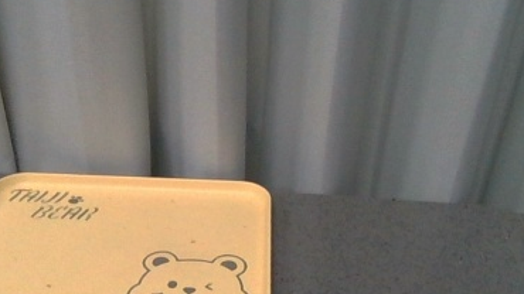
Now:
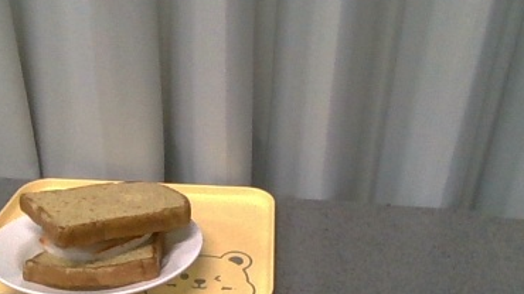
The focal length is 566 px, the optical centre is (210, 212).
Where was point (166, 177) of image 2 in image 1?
[153, 170]
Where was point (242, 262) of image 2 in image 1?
[236, 267]
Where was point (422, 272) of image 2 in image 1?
[433, 277]
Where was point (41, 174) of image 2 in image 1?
[17, 167]
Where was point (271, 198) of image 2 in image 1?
[266, 194]
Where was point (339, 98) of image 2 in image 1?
[341, 84]
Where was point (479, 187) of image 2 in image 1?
[490, 180]
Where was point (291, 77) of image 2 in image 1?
[288, 61]
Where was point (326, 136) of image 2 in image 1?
[327, 126]
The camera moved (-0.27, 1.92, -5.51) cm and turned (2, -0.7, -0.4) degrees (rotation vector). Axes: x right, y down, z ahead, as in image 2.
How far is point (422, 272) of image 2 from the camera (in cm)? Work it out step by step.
Match in image 1: (433, 277)
Lens distortion: small
Without the rotation = (433, 277) rotated by (-2, 0.7, 0.4) degrees = (442, 299)
Disparity in y = 299 − 272 = 27 px
Pixels from centre = 299 − 212 = 87 px
Depth = (focal length × move down − pixels from centre × move ahead) ÷ disparity = (566 × 1.92 − 87 × (-5.51)) ÷ 27 = (1086.72 − (-479.37)) ÷ 27 = 1566.09 ÷ 27 = 58.0 cm
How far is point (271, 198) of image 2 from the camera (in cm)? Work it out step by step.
Match in image 1: (266, 194)
Lens distortion: small
Without the rotation = (266, 194) rotated by (-2, 0.7, 0.4) degrees = (273, 214)
Disparity in y = 214 − 198 = 16 px
Pixels from centre = 214 − 212 = 2 px
Depth = (focal length × move down − pixels from centre × move ahead) ÷ disparity = (566 × 1.92 − 2 × (-5.51)) ÷ 16 = (1086.72 − (-11.02)) ÷ 16 = 1097.74 ÷ 16 = 68.6 cm
